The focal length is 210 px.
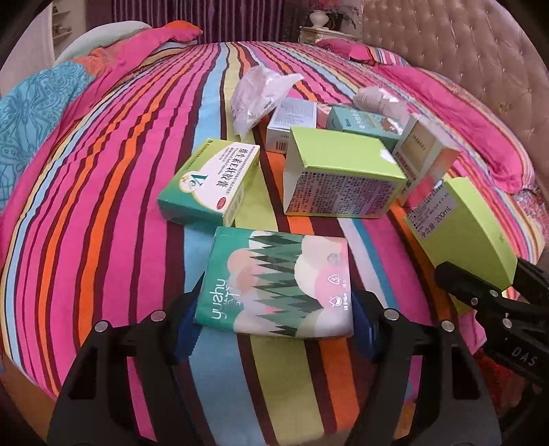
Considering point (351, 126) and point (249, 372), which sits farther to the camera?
point (351, 126)

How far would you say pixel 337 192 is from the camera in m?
0.140

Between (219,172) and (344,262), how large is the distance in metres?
0.104

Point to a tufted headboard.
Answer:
[463, 44]

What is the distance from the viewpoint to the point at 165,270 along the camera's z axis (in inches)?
4.94

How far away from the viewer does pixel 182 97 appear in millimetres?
291

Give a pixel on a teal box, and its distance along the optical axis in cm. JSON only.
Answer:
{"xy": [360, 121], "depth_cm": 17.4}

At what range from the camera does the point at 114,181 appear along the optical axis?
0.560 ft

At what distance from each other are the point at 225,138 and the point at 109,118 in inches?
10.49

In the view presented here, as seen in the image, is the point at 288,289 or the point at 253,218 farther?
the point at 253,218

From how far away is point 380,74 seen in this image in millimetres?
591

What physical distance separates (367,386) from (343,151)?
160 millimetres

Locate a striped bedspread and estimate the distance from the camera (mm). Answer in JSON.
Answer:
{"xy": [103, 206], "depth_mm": 151}

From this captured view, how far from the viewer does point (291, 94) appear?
30.7 centimetres

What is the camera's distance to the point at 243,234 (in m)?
0.103

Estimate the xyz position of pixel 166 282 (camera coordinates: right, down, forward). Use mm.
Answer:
(-70, 39, 121)

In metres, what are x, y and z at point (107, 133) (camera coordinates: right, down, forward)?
(-0.258, -0.139, 0.227)

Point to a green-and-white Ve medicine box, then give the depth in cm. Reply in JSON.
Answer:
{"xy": [211, 182], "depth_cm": 13.8}

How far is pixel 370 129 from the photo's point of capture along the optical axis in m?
0.168

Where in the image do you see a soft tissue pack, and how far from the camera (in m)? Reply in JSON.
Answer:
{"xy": [278, 284], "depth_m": 0.089}

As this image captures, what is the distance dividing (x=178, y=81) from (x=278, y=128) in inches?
13.63

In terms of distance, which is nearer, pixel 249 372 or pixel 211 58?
pixel 249 372
